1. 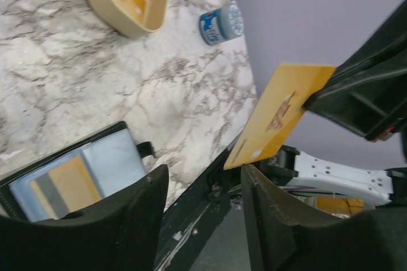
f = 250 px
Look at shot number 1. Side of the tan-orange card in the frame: right.
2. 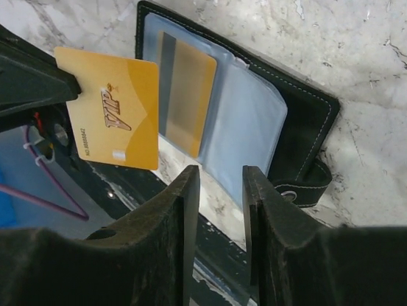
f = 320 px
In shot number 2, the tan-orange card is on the left.
